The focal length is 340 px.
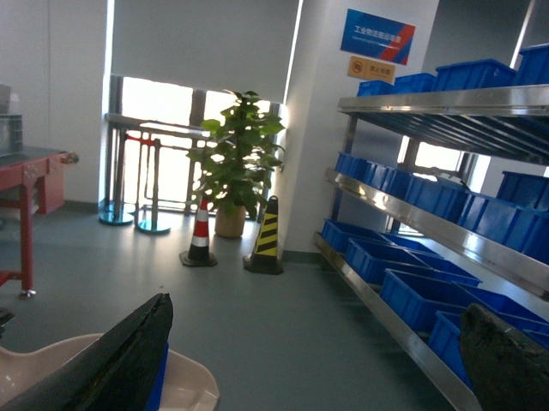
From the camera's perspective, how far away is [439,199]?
1692mm

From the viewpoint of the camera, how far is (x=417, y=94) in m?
1.896

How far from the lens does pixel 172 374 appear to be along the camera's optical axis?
368mm

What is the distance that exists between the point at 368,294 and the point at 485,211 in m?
0.964

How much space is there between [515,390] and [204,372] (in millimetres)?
369

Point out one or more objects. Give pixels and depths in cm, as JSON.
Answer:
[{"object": "red-legged table", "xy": [31, 184], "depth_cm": 201.6}, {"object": "tray", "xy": [184, 385], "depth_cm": 36.9}]

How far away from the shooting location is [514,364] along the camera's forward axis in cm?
7.6

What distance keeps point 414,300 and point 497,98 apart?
3.368 feet

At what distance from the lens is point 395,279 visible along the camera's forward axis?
1.970 meters

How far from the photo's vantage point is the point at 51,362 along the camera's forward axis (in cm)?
32.9

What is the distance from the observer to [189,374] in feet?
1.218

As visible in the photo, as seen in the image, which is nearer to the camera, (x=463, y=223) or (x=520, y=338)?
(x=520, y=338)

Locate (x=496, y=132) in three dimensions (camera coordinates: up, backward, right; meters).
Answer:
(0.417, -1.767, 1.115)

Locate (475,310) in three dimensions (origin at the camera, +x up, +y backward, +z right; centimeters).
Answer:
(-2.6, -9.2, 5.2)

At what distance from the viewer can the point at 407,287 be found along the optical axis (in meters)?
1.860

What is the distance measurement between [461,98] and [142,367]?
5.947 ft

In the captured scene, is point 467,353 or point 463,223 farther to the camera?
point 463,223
